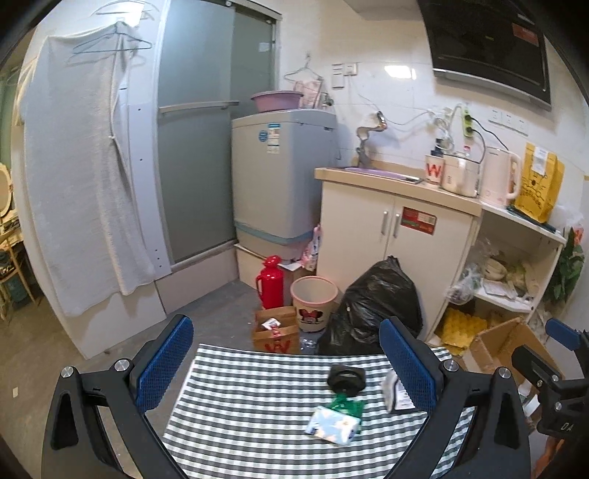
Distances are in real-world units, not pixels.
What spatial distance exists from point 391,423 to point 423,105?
1.355 m

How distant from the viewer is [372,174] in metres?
0.921

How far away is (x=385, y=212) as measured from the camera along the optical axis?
0.862m

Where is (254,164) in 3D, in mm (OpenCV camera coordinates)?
(-160, -453, 1106)

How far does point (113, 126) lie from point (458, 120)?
1.621m

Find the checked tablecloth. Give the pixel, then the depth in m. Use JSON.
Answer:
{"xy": [258, 405], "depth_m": 0.332}

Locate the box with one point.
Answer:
(504, 343)

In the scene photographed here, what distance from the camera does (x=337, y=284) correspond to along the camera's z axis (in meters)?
1.168

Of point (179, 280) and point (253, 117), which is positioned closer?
point (253, 117)

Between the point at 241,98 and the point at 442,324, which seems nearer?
the point at 442,324

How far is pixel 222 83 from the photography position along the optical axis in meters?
1.037

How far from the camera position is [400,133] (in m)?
1.022

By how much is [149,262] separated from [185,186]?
1.466 feet

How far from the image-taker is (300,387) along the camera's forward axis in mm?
370

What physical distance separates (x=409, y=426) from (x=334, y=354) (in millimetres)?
654

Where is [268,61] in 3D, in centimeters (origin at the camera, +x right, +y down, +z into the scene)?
(-12.8, -138.5, 120.7)

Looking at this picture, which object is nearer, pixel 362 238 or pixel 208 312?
pixel 362 238

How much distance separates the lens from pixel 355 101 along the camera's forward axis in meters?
1.110

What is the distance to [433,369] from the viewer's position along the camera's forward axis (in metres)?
0.062
